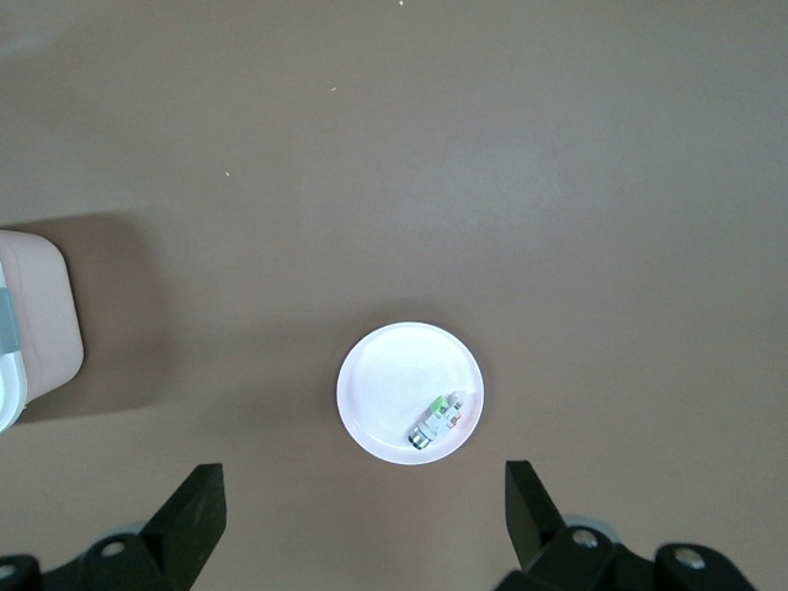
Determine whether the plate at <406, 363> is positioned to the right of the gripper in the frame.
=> yes
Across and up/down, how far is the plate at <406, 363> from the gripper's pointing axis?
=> Move 27 mm right and 74 mm down.
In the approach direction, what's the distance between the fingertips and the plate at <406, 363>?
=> Looks like 432 mm.
